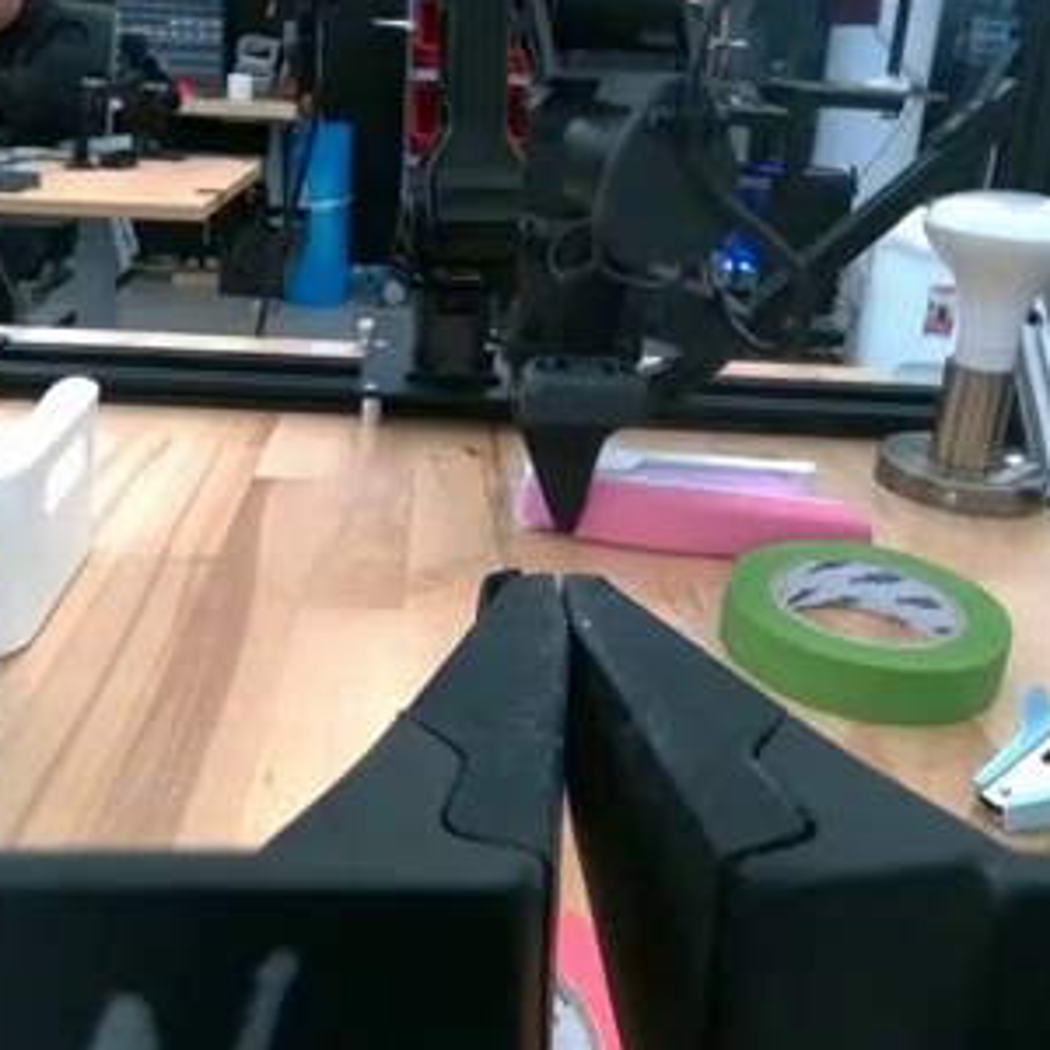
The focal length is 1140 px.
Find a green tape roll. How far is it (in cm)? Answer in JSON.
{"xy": [922, 684], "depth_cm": 44.2}
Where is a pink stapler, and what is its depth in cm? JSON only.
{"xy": [680, 502], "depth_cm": 57.4}
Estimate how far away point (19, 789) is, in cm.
37.6
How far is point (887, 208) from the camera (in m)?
0.718
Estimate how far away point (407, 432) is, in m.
0.729
